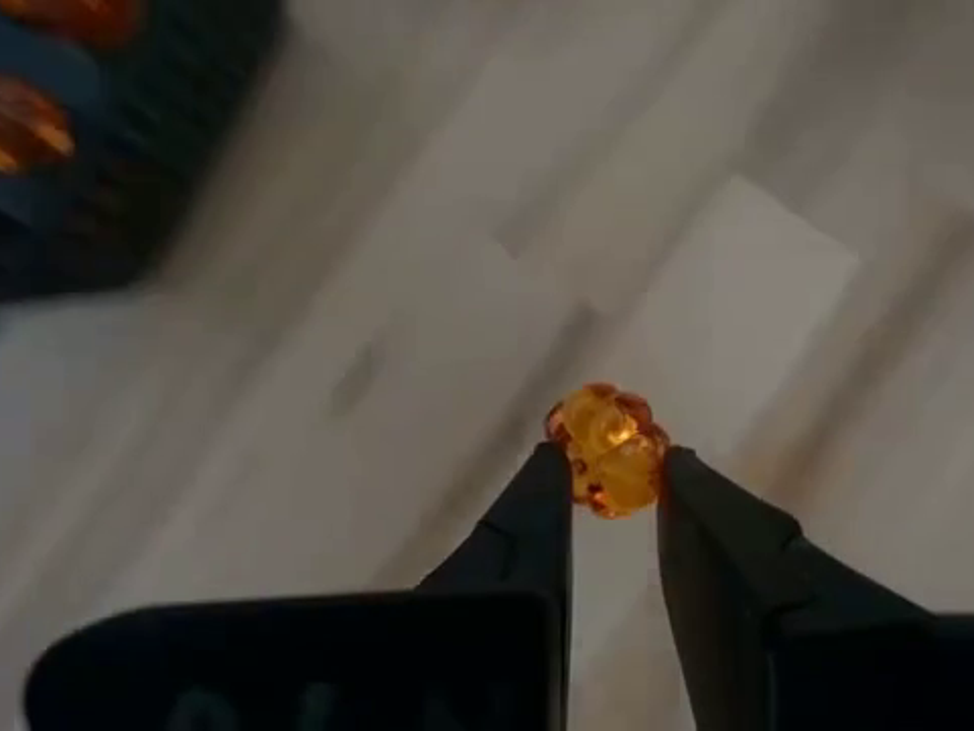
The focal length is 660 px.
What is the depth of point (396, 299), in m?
0.165
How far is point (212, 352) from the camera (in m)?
0.165
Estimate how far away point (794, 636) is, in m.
0.056
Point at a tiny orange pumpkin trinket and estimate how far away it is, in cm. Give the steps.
Location: (607, 433)
Edges: (580, 389), (640, 508)
Apparent size = √((640 - 580)² + (508 - 389)²) = 133 px
Physical size ≈ 2.2 cm
Depth = focal length × physical size / apparent size = 660 × 2.2 / 133 = 10.9 cm
